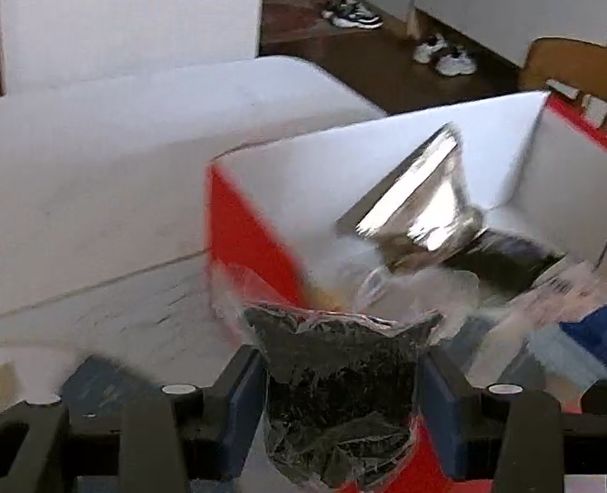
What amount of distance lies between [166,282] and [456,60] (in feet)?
7.597

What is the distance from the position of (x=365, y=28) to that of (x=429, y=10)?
374mm

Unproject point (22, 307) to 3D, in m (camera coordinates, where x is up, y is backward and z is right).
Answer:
(-0.041, -0.377, -0.185)

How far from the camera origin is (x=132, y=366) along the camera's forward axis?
354 mm

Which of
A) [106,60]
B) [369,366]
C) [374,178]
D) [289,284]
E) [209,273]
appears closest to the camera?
[369,366]

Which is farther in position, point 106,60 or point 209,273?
point 106,60

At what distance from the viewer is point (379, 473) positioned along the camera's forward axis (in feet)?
0.476

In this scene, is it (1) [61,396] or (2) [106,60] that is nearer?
(1) [61,396]

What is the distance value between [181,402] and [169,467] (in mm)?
29

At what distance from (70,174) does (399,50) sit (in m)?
2.439

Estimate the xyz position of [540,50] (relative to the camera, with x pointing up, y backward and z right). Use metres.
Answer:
(0.290, -0.836, 0.350)

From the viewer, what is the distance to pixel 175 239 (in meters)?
0.443

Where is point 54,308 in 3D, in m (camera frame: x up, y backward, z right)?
(-0.041, -0.380, -0.163)

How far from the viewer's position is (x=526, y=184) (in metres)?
0.494

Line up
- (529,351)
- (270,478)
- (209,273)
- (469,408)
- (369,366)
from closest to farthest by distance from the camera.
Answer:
(469,408)
(369,366)
(529,351)
(270,478)
(209,273)

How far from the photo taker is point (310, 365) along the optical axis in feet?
0.490

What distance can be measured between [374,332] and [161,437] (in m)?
0.072

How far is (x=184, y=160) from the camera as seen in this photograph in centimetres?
51.9

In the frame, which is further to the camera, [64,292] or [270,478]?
[64,292]

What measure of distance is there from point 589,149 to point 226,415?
39.9 cm

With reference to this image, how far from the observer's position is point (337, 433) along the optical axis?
5.71 inches

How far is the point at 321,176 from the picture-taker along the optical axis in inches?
14.95

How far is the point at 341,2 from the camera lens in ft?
9.397
